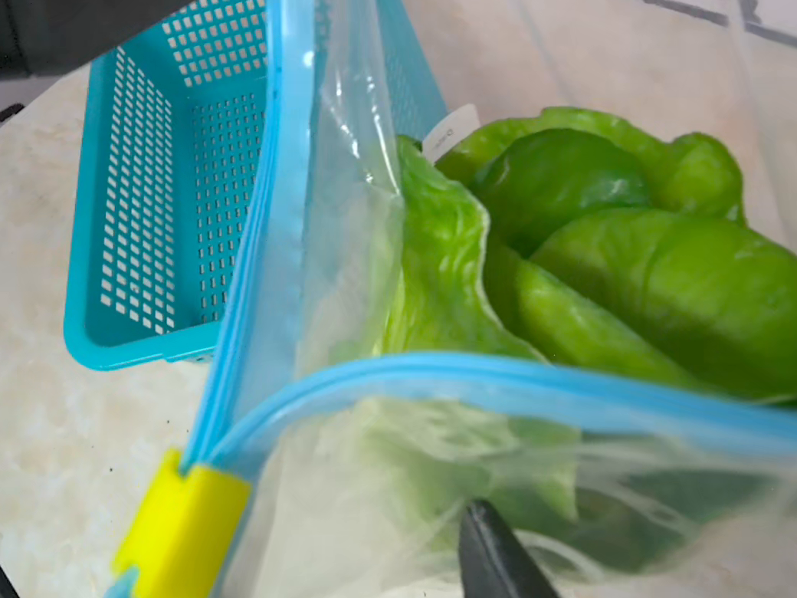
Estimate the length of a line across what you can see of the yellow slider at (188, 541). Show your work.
Real size ~ 1.4 cm
Edges: (135, 518), (224, 558)
Apparent size = sqrt((224 - 135)**2 + (558 - 518)**2) = 98 px
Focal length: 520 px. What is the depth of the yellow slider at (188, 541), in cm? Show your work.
Depth = focal length * real size / apparent size = 520 * 1.4 / 98 = 7.4 cm
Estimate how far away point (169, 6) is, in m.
0.105
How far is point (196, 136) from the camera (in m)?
0.519
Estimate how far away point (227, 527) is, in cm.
7.8
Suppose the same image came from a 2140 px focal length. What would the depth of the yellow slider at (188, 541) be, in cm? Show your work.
Depth = focal length * real size / apparent size = 2140 * 1.4 / 98 = 30.6 cm
